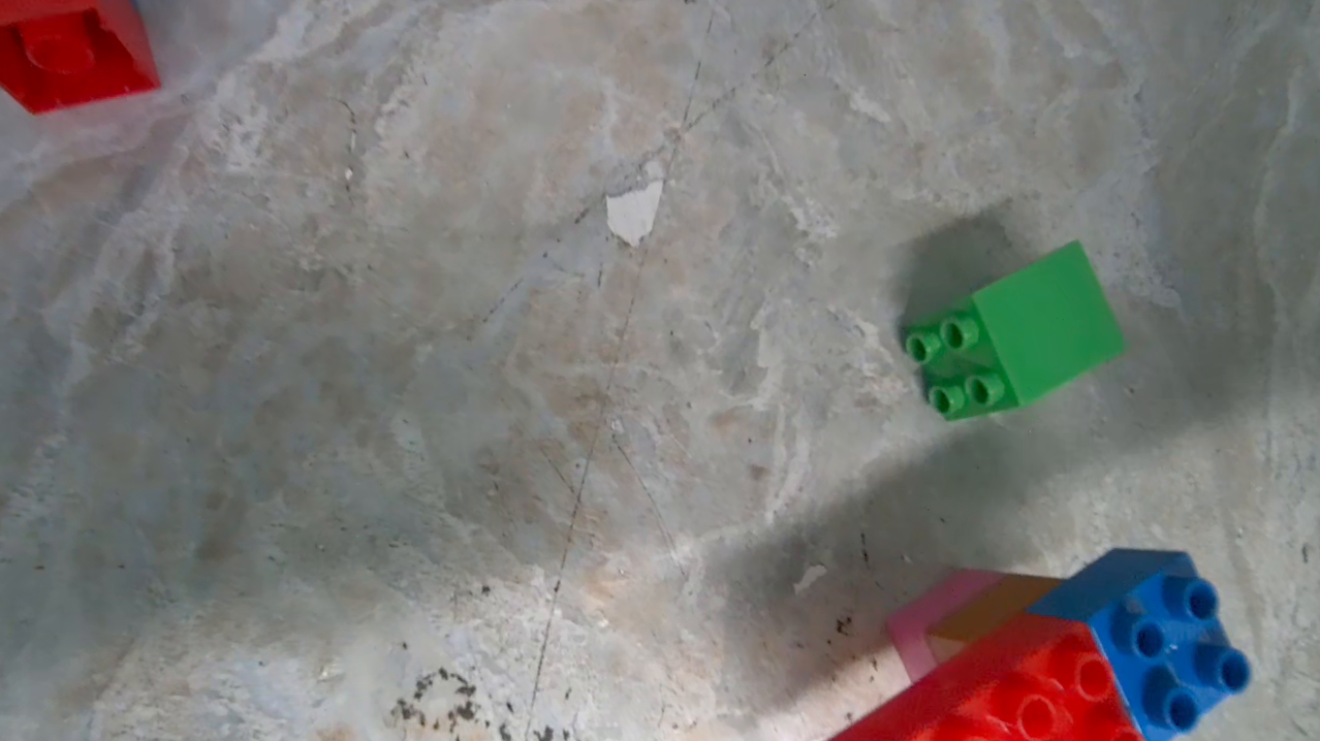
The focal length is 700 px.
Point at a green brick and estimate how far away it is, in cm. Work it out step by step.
Location: (1030, 331)
Edge pixels: (987, 286), (1043, 396)
Span in pixels = sqrt((1043 - 987)^2 + (396 - 286)^2) = 123 px
Real span: about 3.2 cm
Depth = focal length * real span / span in pixels = 700 * 3.2 / 123 = 18.2 cm
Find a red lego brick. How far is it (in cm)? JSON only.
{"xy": [31, 4], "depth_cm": 15.2}
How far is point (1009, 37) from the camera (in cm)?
23.7
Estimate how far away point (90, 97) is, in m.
0.180
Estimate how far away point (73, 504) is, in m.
0.173
